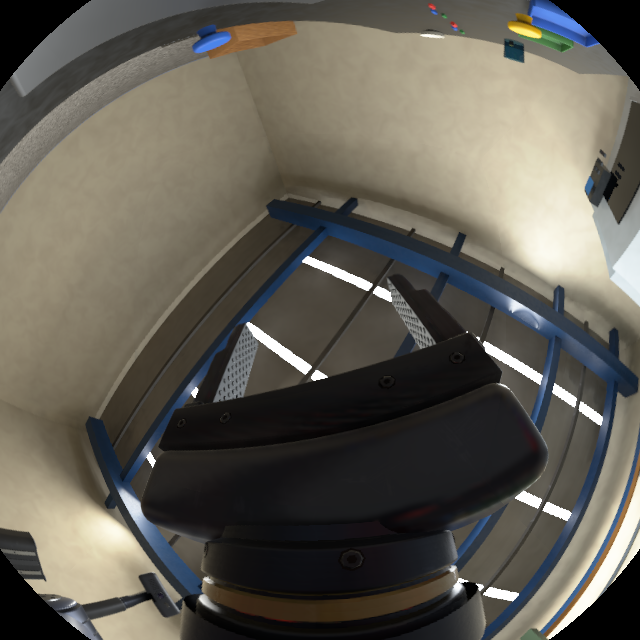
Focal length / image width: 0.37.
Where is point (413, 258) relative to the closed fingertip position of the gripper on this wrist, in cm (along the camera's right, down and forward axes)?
(156.0, -102.0, 350.2)

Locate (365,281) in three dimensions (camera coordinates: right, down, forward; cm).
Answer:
(81.9, -69.3, 417.9)

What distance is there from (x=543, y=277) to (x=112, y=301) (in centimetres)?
848.8

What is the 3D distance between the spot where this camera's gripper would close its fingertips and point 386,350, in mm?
3535

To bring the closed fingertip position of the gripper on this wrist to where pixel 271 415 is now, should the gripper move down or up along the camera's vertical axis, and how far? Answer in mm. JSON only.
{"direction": "down", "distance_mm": 32}

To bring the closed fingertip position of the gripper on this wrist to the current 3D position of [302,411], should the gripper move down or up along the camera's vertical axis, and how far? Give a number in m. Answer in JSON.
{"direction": "down", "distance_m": 0.030}

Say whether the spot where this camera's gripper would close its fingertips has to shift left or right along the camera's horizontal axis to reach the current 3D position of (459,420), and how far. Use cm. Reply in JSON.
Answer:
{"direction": "right", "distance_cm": 3.1}

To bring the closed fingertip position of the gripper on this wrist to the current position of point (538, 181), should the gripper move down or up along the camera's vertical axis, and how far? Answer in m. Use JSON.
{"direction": "up", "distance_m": 2.003}

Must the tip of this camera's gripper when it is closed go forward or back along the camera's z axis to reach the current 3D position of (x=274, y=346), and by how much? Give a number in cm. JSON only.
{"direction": "forward", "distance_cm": 374.6}

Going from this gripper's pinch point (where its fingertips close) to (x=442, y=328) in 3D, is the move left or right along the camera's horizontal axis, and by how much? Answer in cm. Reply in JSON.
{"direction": "right", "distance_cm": 5.0}

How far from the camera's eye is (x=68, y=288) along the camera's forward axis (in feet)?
8.507

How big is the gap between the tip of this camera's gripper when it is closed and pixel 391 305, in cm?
391.1

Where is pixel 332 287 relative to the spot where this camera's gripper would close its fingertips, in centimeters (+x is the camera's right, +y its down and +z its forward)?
(22.9, -58.8, 413.9)

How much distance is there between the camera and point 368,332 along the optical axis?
3.718 m

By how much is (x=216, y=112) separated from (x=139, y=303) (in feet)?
14.571

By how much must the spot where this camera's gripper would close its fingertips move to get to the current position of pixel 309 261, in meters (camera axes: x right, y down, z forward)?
(-0.211, -1.179, 4.543)

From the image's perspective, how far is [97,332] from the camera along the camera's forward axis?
3439mm

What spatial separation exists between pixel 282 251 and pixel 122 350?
175.16 inches

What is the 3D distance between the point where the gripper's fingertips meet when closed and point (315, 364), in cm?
333.2

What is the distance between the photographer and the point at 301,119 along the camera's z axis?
366.8 centimetres
